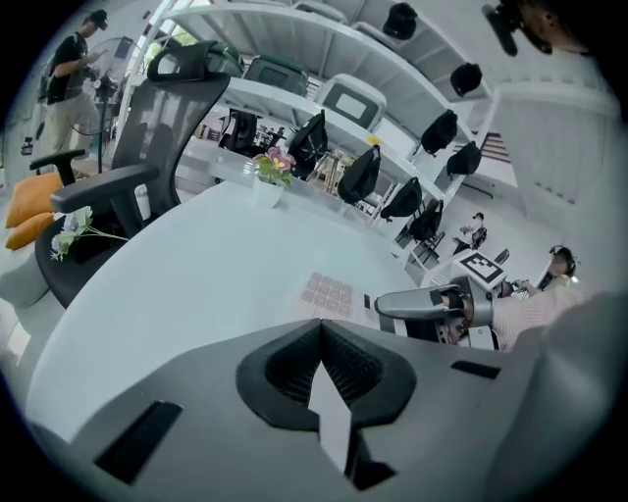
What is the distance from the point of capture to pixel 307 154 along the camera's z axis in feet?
1.655

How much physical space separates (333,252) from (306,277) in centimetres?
13.1

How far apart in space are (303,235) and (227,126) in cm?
157.5

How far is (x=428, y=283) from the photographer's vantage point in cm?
95.0

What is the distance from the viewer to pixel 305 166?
0.550 m

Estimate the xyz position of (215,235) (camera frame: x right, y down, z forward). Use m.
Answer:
(-0.166, -0.024, 0.215)

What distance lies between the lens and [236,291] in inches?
6.34

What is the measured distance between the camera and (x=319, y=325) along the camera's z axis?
10.0 centimetres

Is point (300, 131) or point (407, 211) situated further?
point (407, 211)

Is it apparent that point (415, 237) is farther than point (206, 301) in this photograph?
Yes

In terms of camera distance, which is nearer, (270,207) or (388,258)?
(270,207)

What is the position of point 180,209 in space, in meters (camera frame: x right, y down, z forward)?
(-0.263, -0.079, 0.221)

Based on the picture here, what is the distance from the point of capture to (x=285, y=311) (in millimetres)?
168

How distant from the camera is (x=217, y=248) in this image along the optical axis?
19.7 cm

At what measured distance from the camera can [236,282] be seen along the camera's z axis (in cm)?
17.0

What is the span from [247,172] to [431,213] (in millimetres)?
1027

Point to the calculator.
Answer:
(332,291)

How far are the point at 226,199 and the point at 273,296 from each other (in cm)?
29.1
